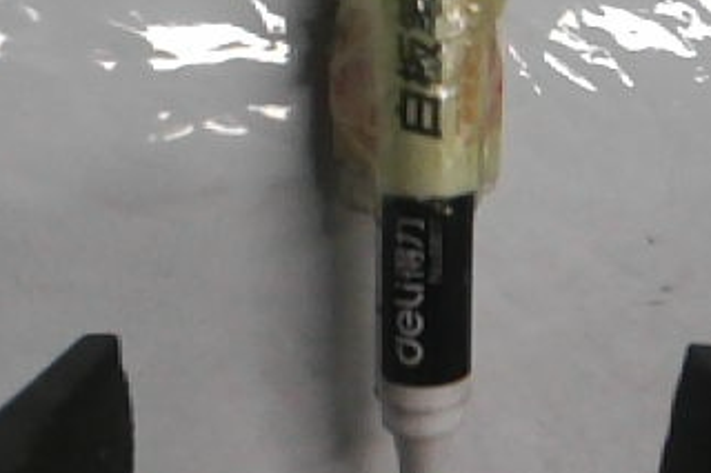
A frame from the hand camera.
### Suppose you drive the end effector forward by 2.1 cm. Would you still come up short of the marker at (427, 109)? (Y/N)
Y

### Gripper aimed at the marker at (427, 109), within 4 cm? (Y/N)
Y

